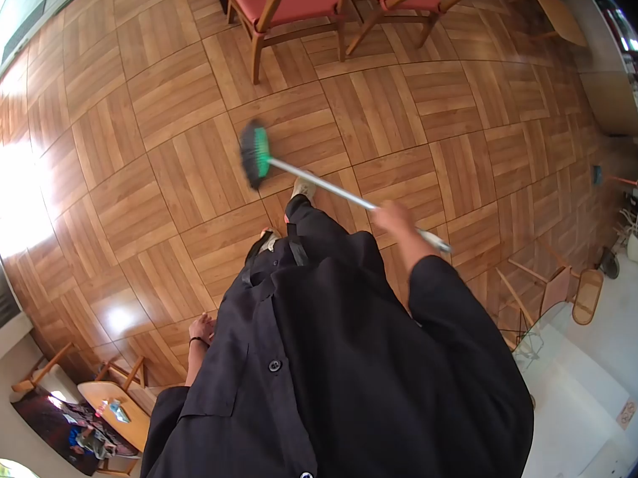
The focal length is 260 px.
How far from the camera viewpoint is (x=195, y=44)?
1.02 metres

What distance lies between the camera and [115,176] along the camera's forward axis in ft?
3.71

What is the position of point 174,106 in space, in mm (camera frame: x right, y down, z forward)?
(-736, -704, 1077)

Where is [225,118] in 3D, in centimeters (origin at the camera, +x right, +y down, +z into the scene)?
(-46.8, -62.6, 117.7)

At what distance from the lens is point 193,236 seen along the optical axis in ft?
4.30

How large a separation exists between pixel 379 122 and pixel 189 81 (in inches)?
41.05

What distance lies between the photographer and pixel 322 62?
45.68 inches

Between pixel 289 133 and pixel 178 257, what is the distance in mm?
928

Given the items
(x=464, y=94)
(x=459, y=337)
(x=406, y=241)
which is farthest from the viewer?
(x=464, y=94)

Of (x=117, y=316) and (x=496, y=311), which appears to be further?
(x=496, y=311)

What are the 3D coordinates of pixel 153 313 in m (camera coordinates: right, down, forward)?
(-1.066, 0.484, 1.390)

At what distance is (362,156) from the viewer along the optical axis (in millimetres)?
1350

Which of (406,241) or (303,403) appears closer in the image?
(303,403)

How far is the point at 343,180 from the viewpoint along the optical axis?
1366mm

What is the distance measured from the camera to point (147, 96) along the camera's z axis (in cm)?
103.3

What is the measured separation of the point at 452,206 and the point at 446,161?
30.1cm

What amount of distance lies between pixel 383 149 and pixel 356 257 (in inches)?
41.12

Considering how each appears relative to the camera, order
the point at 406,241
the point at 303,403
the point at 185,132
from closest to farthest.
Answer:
1. the point at 303,403
2. the point at 406,241
3. the point at 185,132

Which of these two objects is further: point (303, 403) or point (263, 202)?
point (263, 202)

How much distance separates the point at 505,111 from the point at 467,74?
431 millimetres

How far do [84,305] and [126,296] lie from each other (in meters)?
0.53

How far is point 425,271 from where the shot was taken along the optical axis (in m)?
0.36

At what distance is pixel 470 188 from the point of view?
1503 millimetres
